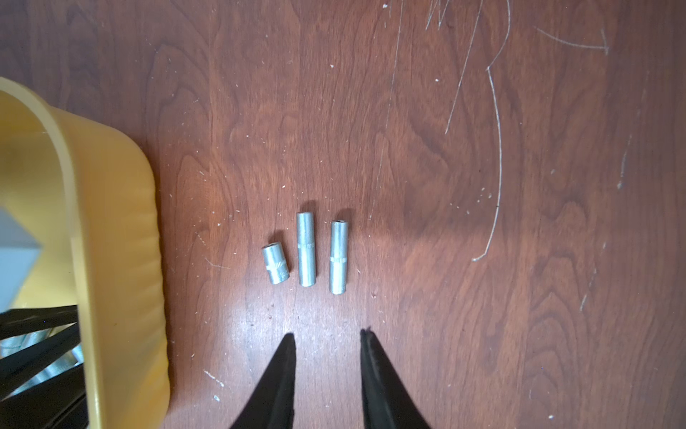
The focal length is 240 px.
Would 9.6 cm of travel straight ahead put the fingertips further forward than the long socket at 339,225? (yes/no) yes
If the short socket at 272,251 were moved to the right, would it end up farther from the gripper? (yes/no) no
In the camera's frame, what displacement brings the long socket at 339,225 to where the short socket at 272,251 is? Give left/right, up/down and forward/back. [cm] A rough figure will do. 4 left / 2 down / 0 forward
